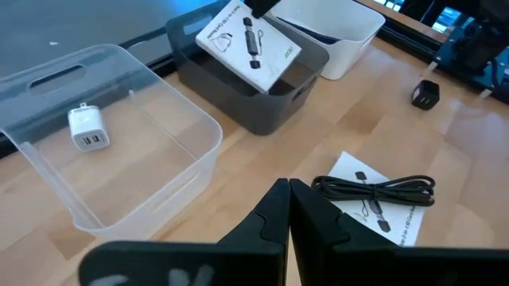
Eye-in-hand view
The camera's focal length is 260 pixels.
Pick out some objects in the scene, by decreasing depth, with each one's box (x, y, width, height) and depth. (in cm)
white plastic bin: [270, 0, 115, 80]; 47.9 cm
small black cube: [412, 79, 28, 31]; 42.6 cm
white instruction leaflet: [196, 0, 105, 93]; 33.6 cm
gray plastic bin: [166, 2, 162, 133]; 31.4 cm
white plastic bin: [0, 45, 222, 194]; 31.1 cm
black coiled cable: [311, 176, 125, 31]; 29.0 cm
white instruction leaflet: [328, 152, 97, 94]; 28.7 cm
white USB charger: [68, 103, 42, 49]; 27.4 cm

